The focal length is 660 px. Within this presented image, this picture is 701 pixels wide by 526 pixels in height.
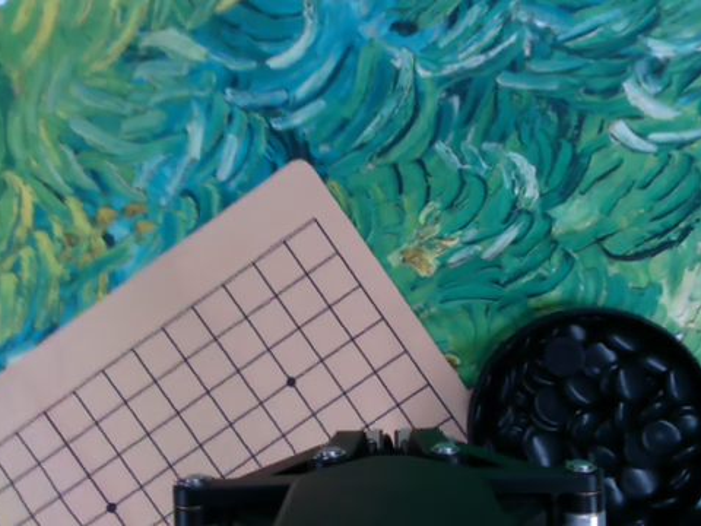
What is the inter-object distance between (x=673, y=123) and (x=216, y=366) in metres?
0.30

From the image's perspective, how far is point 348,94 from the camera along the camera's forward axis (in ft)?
1.26

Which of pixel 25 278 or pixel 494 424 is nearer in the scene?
pixel 494 424

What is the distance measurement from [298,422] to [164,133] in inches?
7.43

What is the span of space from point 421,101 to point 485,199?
2.65 inches

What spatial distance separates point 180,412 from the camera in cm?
40.5

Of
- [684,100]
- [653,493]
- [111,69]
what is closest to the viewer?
[653,493]

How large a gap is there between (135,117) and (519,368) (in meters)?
0.26

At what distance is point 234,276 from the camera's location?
39.7 cm

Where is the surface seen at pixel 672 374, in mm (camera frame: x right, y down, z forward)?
(166, 58, 330)

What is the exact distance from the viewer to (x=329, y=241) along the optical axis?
38.9 cm

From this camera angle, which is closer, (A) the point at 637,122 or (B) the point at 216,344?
(A) the point at 637,122

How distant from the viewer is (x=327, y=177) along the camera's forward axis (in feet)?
1.27

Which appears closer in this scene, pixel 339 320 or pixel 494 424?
pixel 494 424

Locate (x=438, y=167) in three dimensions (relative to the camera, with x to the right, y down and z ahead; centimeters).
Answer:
(5.1, -5.5, 37.8)

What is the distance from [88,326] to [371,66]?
0.750ft

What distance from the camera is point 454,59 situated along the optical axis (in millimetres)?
375

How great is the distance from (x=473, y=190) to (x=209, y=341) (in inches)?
7.10

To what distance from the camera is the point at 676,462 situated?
1.089 feet

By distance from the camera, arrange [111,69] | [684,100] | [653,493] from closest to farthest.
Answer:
[653,493] → [684,100] → [111,69]

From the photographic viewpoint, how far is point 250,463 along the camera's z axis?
0.40 meters

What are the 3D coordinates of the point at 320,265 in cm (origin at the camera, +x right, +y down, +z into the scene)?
(-1.8, 0.1, 39.0)

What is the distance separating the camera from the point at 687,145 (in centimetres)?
36.2
